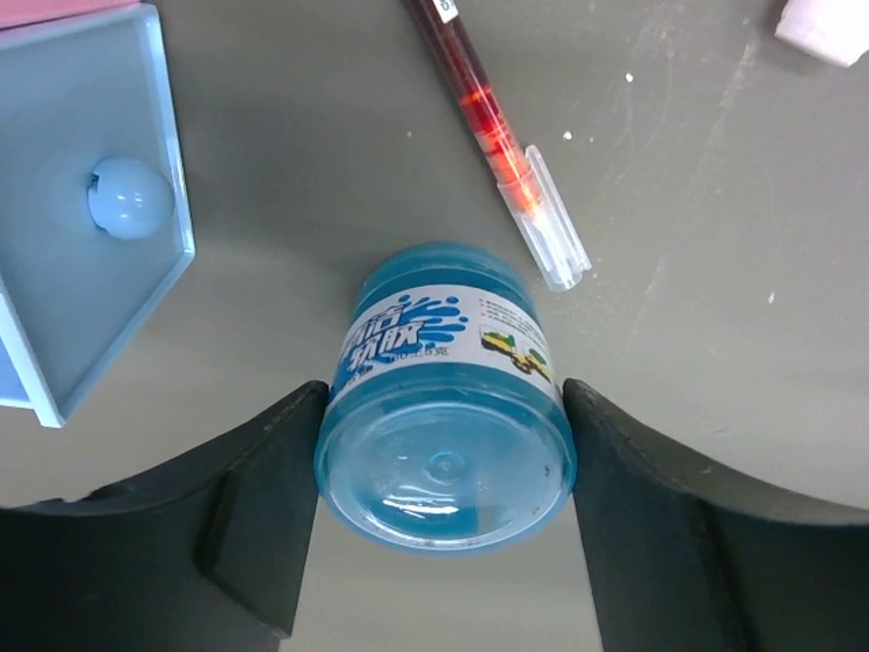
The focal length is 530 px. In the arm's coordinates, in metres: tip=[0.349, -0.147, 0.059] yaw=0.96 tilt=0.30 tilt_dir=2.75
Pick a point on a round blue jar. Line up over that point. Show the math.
Round blue jar: at (448, 454)
Going straight down, the gripper lands at: (445, 394)
Offset right in the image ≈ 0.003 m
Offset up in the image ≈ 0.008 m, ignoring height (the point only appears below the landing spot because of the viewpoint)
Image right, in the arm's axes = (cos(yaw), sin(yaw)) = (cos(0.96), sin(0.96)) = (0.574, 0.819)
Image up, in the arm's axes = (-sin(yaw), cos(yaw)) = (-0.819, 0.574)
Move = offset right × image right + offset up × image up = 0.003 × (0.574, 0.819) + 0.008 × (-0.819, 0.574) = (-0.005, 0.007) m
Target = tip + move = (0.349, -0.147) + (-0.005, 0.007) = (0.344, -0.140) m
Length of the move = √((-0.005)² + 0.007²) = 0.009 m
Lined up to begin with (within 0.02 m)? 0.009 < 0.02, so yes
